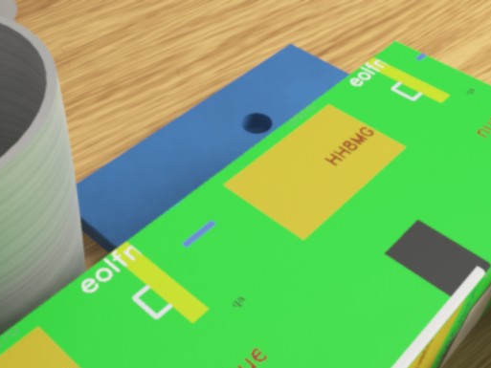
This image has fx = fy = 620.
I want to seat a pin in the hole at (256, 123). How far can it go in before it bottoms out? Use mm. 9
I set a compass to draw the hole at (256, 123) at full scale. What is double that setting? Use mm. 15
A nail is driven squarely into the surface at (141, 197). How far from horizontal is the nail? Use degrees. 90
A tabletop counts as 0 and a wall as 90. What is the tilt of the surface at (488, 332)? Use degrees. 0
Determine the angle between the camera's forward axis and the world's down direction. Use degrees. 44
